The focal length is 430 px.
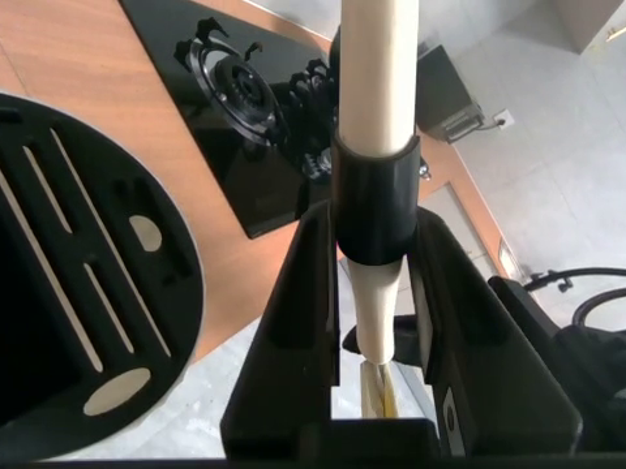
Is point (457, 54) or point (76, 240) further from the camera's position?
point (457, 54)

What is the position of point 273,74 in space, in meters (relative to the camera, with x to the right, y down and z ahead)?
(-0.071, -0.288, 0.777)

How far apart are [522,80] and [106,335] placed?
213.4 cm

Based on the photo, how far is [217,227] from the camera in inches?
20.90

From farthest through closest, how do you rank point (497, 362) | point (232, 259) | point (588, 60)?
point (588, 60), point (232, 259), point (497, 362)

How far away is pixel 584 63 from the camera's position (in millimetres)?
1758

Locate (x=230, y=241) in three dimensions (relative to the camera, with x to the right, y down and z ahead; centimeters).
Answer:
(-10.4, 0.9, 54.6)

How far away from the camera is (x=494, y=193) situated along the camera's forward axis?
2.049m

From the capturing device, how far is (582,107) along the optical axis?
1.802 meters

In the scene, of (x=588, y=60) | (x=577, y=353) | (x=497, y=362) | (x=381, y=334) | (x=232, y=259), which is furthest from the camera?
(x=588, y=60)

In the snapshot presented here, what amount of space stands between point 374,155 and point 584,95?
2151 millimetres

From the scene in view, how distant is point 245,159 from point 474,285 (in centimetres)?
56.4

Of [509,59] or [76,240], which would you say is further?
[509,59]

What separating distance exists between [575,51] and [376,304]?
2145mm

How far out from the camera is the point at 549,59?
1.814 metres

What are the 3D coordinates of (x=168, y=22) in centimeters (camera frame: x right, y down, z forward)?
(-19.3, -28.5, 58.6)

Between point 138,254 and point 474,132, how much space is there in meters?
2.081

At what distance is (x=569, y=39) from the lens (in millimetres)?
1763

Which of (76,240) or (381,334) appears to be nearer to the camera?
(381,334)

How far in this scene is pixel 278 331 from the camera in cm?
7.8

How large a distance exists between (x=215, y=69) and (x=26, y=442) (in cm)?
56.8

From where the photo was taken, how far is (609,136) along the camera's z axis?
1783 mm

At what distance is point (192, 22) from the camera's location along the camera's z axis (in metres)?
0.629
